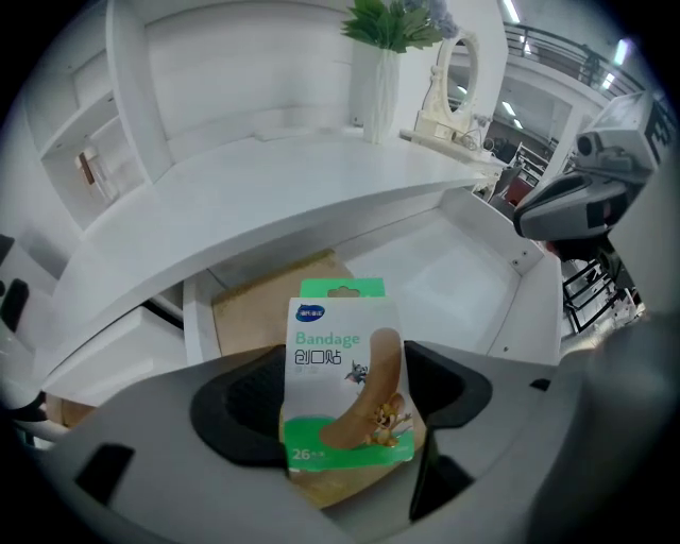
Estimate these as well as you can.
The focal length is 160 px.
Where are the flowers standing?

In a white vase on the desk

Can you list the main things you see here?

I can see a bandage box, gripper jaws, a white desk with an open drawer, a vase of flowers and an oval mirror.

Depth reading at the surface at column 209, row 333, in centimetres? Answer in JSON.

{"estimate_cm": 12.1}

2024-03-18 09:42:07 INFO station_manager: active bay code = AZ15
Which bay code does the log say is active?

The active bay code in the log is AZ15.

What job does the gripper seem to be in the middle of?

It seems to be putting a box of bandages into an open drawer or taking it out.

